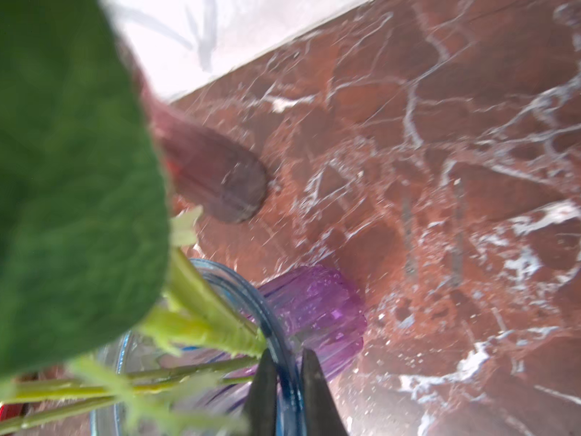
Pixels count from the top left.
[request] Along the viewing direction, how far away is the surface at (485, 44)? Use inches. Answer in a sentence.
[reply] In this image, the depth of the surface at (485, 44) is roughly 11.4 inches.
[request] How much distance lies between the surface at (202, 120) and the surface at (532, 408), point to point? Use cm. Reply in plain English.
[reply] Straight-line distance, the surface at (202, 120) to the surface at (532, 408): 53.1 centimetres.
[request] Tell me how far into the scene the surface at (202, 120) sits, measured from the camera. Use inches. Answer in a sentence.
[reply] Along the camera's viewing axis, the surface at (202, 120) is 17.1 inches out.
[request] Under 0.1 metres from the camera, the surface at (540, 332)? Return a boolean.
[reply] False
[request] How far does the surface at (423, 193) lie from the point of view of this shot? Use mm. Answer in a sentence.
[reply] The distance between the lens and the surface at (423, 193) is 282 millimetres.
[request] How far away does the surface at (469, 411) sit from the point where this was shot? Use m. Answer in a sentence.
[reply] From the lens, the surface at (469, 411) is about 0.230 metres away.
